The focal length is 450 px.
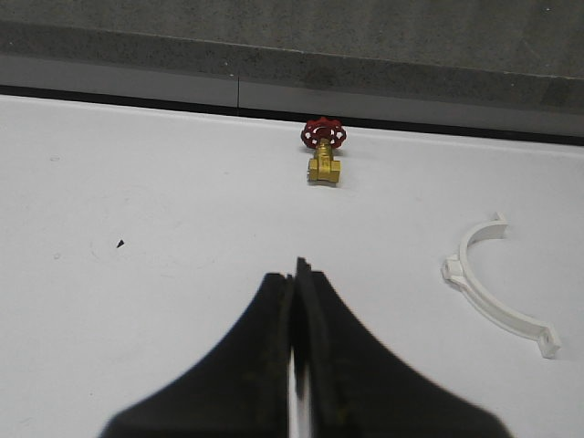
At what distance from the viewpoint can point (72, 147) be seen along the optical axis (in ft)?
1.645

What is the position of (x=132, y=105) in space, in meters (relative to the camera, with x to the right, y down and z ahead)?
(-0.205, -0.119, 0.575)

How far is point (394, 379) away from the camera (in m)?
0.071

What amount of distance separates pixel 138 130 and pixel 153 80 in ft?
0.215

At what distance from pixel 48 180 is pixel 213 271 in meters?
0.208

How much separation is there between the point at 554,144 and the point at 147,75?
528 mm

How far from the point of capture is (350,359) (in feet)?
0.254

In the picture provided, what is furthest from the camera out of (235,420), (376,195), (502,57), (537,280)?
(502,57)

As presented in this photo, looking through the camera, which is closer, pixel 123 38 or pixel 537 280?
pixel 537 280

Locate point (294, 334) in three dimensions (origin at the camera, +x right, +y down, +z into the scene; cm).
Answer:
(0.0, 3.5, 11.7)

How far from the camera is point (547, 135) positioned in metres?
0.596

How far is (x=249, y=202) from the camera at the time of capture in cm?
46.3

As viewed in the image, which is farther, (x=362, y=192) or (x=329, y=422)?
(x=362, y=192)

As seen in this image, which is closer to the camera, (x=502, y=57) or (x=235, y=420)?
(x=235, y=420)

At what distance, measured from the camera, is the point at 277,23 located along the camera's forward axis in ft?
1.847

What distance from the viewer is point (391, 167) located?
0.527 metres

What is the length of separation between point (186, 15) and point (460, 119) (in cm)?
36.9

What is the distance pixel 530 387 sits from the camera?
1.113ft

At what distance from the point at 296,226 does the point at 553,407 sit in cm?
25.2

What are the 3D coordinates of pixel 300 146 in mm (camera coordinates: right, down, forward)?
(10, -63, 542)

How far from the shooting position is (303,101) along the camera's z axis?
0.567m

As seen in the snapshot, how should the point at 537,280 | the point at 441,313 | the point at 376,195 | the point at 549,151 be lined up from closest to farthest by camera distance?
the point at 441,313 → the point at 537,280 → the point at 376,195 → the point at 549,151

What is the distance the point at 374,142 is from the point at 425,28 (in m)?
0.164
